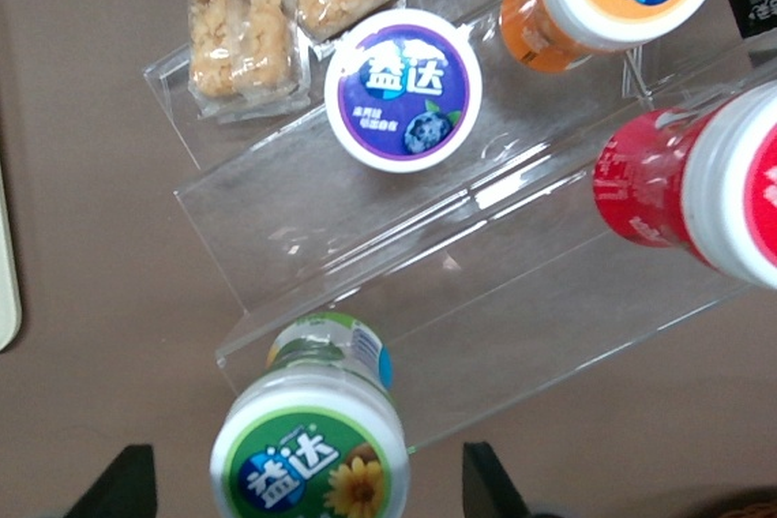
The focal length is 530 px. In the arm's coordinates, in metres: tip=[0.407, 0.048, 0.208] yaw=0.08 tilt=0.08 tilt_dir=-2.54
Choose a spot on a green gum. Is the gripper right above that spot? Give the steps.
Green gum: pixel (310, 465)
Where the gripper would land: (313, 448)
Error right in the image ≈ 0.001 m
Error up in the image ≈ 0.004 m
Image right, in the arm's axes = (cos(yaw), sin(yaw)) = (cos(0.08), sin(0.08)) = (0.997, 0.080)
Image up, in the arm's axes = (-sin(yaw), cos(yaw)) = (-0.080, 0.997)
Move = error right × image right + error up × image up = 0.001 × (0.997, 0.080) + 0.004 × (-0.080, 0.997) = (0.001, 0.004) m
Target = tip + move = (0.407, 0.048) + (0.001, 0.004) = (0.408, 0.052) m
Length of the move = √(0.001² + 0.004²) = 0.004 m
Lined up (within 0.02 m)? 0.004 < 0.02, so yes
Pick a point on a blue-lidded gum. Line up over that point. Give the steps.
Blue-lidded gum: pixel (404, 87)
Where the gripper would land: (313, 448)
Error right in the image ≈ 0.029 m
Error up in the image ≈ 0.109 m
Image right, in the arm's axes = (cos(yaw), sin(yaw)) = (cos(0.08), sin(0.08)) = (0.997, 0.080)
Image up, in the arm's axes = (-sin(yaw), cos(yaw)) = (-0.080, 0.997)
Move = error right × image right + error up × image up = 0.029 × (0.997, 0.080) + 0.109 × (-0.080, 0.997) = (0.020, 0.111) m
Target = tip + move = (0.407, 0.048) + (0.020, 0.111) = (0.427, 0.159) m
Length of the move = √(0.020² + 0.111²) = 0.113 m
Lined up to begin with (within 0.02 m)? 0.113 ≥ 0.02, so no
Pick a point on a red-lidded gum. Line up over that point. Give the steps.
Red-lidded gum: pixel (709, 186)
Where the gripper would land: (313, 448)
Error right in the image ≈ 0.101 m
Error up in the image ≈ 0.075 m
Image right, in the arm's axes = (cos(yaw), sin(yaw)) = (cos(0.08), sin(0.08)) = (0.997, 0.080)
Image up, in the arm's axes = (-sin(yaw), cos(yaw)) = (-0.080, 0.997)
Move = error right × image right + error up × image up = 0.101 × (0.997, 0.080) + 0.075 × (-0.080, 0.997) = (0.095, 0.083) m
Target = tip + move = (0.407, 0.048) + (0.095, 0.083) = (0.502, 0.131) m
Length of the move = √(0.095² + 0.083²) = 0.126 m
Lined up to begin with (within 0.02 m)? 0.126 ≥ 0.02, so no
